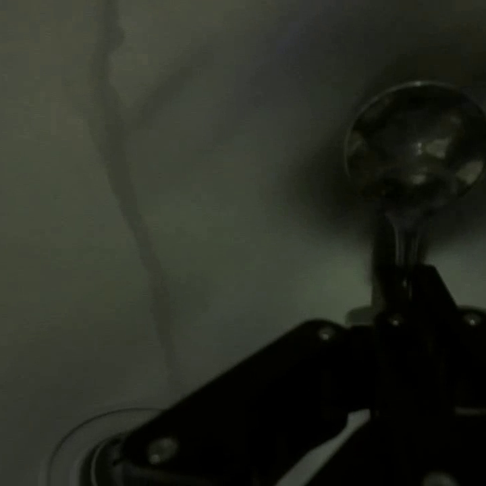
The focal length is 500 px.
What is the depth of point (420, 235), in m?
0.17
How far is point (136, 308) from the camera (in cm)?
18.6
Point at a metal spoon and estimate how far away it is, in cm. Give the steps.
Location: (419, 139)
Edge pixels: (353, 122), (455, 198)
Size in pixels = sqrt((455 - 353)**2 + (198 - 122)**2) = 127 px
Physical size ~ 4.0 cm
Depth = focal length * physical size / size in pixels = 500 * 4.0 / 127 = 15.7 cm
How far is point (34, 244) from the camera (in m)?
0.18
